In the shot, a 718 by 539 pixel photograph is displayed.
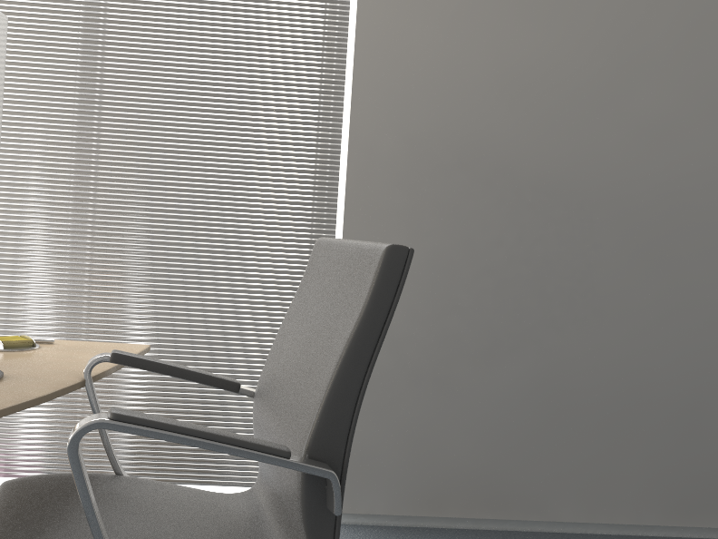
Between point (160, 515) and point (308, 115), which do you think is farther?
point (308, 115)

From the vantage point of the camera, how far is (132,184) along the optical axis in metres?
2.97

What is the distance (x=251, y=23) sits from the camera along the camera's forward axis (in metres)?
2.96

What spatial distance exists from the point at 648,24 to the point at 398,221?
120 cm

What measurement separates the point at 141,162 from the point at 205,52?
47 centimetres

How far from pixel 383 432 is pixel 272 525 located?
1496 millimetres

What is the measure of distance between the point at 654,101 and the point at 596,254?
0.62m

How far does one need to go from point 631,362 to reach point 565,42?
1224mm

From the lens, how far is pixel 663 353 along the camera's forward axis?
3.03 m

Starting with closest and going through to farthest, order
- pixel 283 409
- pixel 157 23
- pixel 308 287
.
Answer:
pixel 283 409 → pixel 308 287 → pixel 157 23

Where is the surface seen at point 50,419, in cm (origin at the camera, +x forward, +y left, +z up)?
(299, 113, -55)

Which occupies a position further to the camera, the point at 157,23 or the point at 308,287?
the point at 157,23

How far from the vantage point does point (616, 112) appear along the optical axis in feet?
9.76

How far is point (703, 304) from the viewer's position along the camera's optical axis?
3.03 m

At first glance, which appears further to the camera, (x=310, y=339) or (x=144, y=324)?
(x=144, y=324)

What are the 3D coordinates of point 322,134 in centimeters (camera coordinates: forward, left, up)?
(299, 14, 50)

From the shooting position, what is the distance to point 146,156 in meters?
2.96

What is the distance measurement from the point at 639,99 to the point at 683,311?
32.1 inches

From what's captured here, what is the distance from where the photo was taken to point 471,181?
2959 millimetres

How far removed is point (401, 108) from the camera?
2.93 metres

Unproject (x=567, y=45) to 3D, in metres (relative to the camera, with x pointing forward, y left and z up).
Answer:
(2.95, -0.78, 0.83)

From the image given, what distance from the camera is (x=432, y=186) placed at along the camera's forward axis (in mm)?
2954

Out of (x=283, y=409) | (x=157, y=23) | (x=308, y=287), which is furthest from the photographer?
(x=157, y=23)
